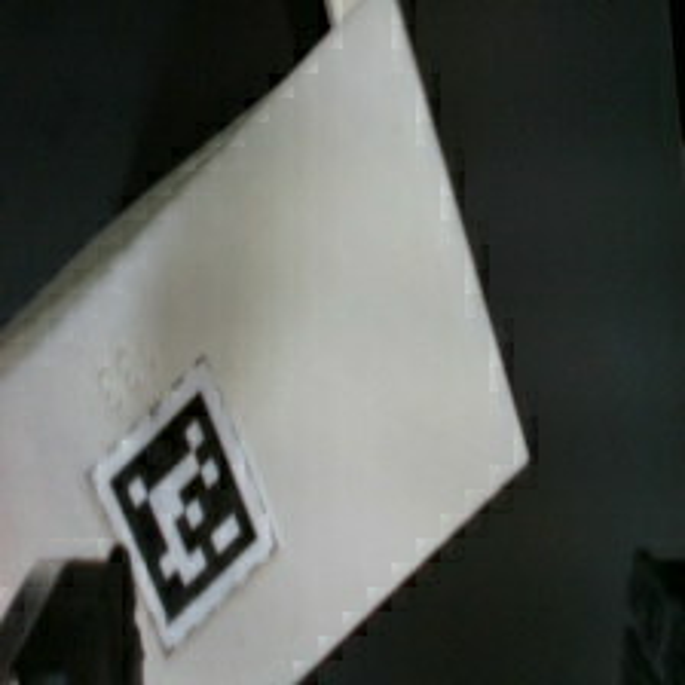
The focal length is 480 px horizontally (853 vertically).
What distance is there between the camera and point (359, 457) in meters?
0.09

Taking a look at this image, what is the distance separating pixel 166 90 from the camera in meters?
0.24

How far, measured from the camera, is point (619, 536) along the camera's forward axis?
1.038ft

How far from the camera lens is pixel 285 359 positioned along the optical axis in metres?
0.09

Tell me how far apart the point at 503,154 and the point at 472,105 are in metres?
0.02

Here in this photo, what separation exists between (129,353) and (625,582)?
0.34 m

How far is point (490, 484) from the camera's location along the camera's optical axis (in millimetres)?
95

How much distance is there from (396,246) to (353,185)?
0.033 ft

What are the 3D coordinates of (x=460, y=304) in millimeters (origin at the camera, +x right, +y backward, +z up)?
(21, -90, 3)

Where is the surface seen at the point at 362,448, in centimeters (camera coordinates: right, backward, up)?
(0.3, -9.2, -1.2)

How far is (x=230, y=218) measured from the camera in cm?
8.4

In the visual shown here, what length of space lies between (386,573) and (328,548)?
1.2 cm

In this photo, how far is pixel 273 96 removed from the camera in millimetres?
82

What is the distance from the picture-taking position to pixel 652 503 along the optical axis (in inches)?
12.39

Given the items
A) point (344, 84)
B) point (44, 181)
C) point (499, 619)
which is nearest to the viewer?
point (344, 84)

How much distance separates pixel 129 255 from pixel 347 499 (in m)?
0.05

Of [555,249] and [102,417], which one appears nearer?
[102,417]

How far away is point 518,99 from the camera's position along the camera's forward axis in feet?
0.85

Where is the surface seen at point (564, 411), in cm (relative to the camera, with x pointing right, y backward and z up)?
(13.2, -29.5, -2.5)

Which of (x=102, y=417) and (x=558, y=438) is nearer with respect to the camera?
(x=102, y=417)

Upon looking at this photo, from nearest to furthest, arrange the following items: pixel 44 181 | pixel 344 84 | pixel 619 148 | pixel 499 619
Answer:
pixel 344 84, pixel 44 181, pixel 619 148, pixel 499 619

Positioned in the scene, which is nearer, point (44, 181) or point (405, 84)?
point (405, 84)

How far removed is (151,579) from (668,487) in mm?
332
